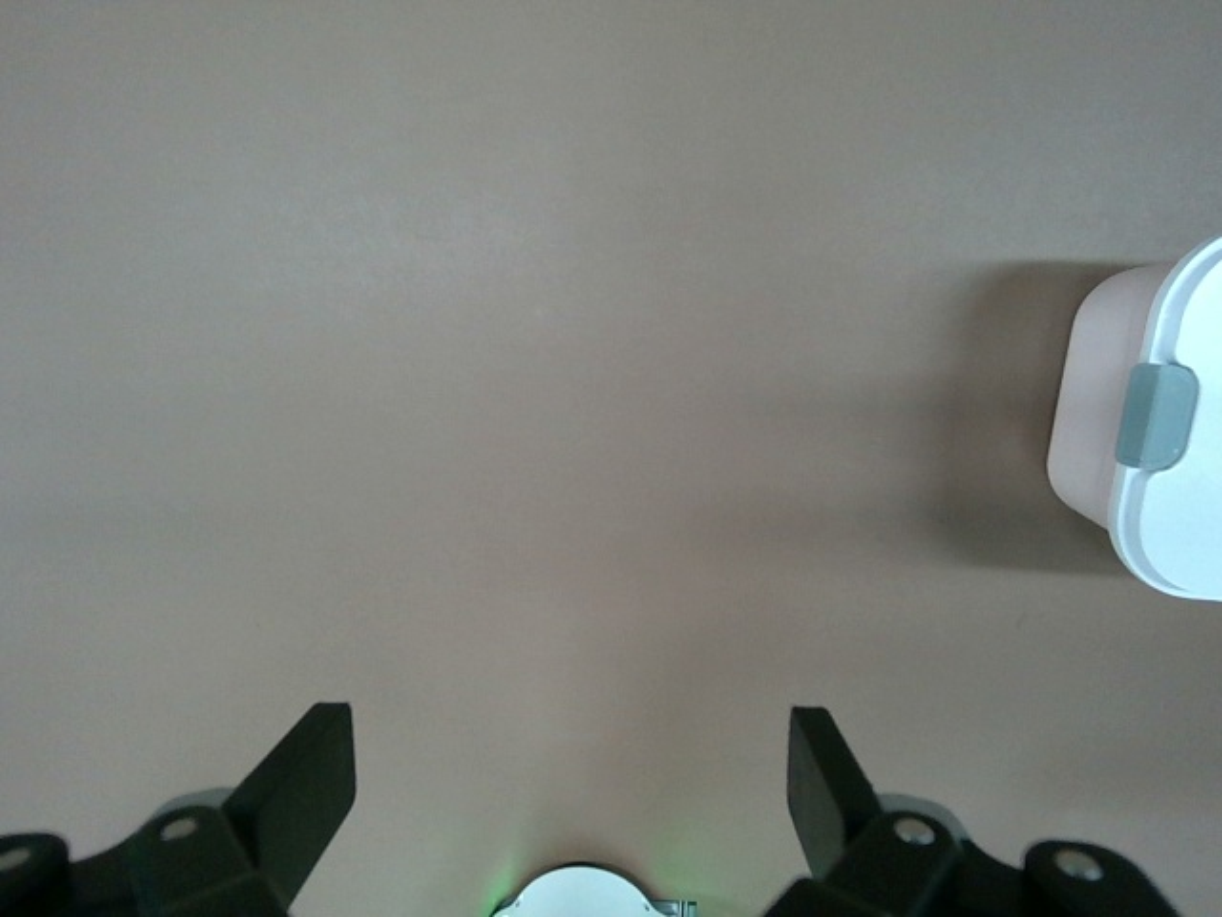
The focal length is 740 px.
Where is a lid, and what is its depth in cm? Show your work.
Location: (1165, 526)
Endpoints: (1165, 281), (1165, 591)
Size in pixels = 591 - 281 = 310 px
Physical size ≈ 20.0 cm
Depth = focal length * physical size / size in pixels = 740 * 20.0 / 310 = 47.7 cm
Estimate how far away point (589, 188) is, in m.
0.582
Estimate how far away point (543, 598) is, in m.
0.657
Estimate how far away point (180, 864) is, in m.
0.097
